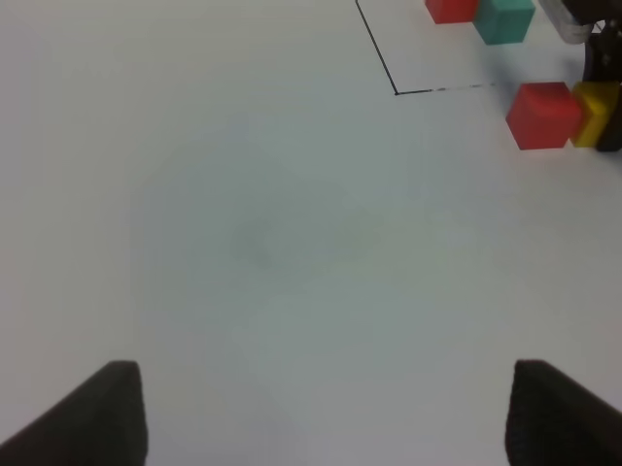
Do you see a yellow cube anywhere? (yes/no)
=> yes
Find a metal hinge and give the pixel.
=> I'd need a view that shows the metal hinge, and this one doesn't.
distance from camera to the spot at pixel (447, 286)? Roughly is fine. Answer in a sentence.
=> The depth is 42 cm.
What is the Euclidean distance between the spot at pixel (523, 145) and the spot at pixel (475, 69)? Roughly is fine. Tell me briefly.
=> Somewhere around 11 cm.
